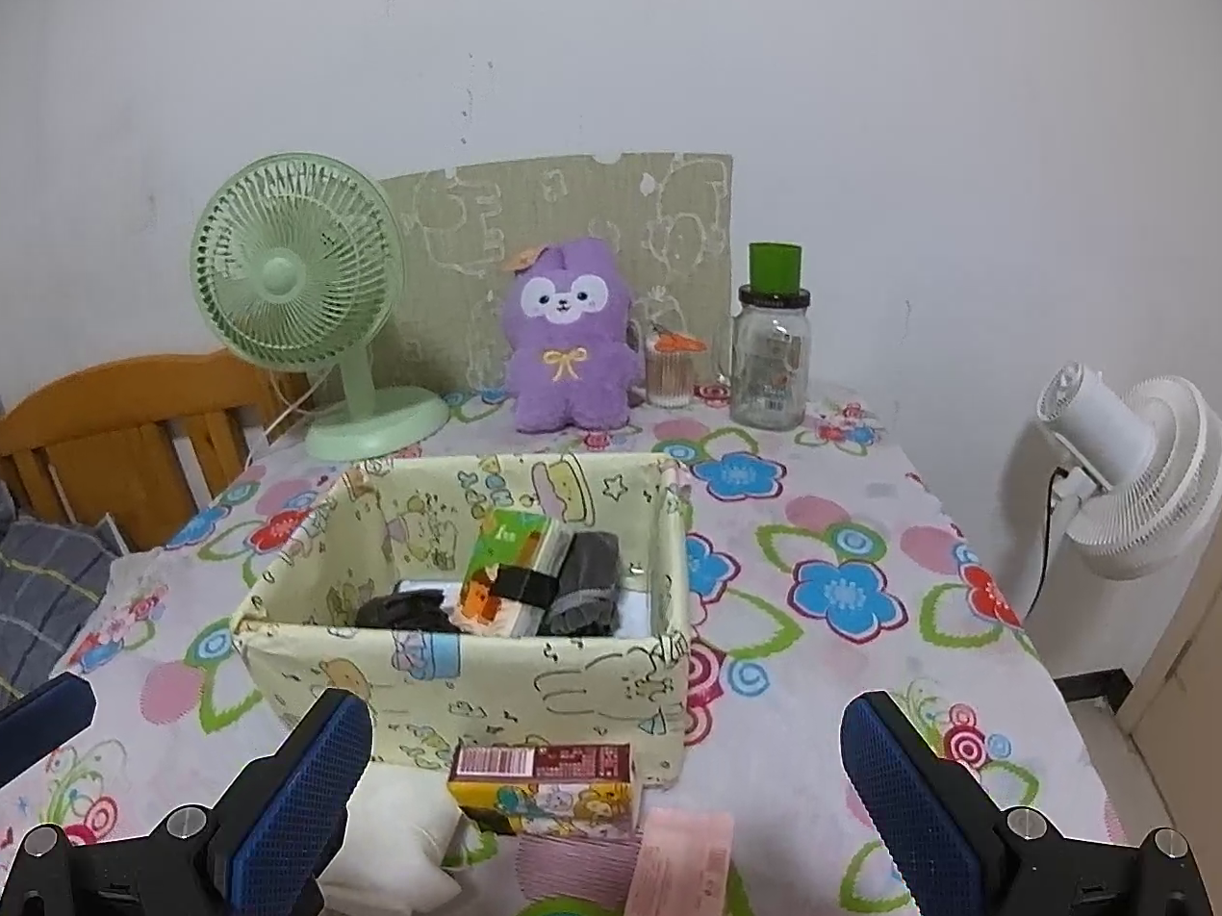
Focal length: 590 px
Work out whether the small carton @ x=515, y=789 or the yellow cartoon-print fabric box is the more distant one.
Answer: the yellow cartoon-print fabric box
Judging by the image, how wide do you think the purple plush is?
Answer: 0.123m
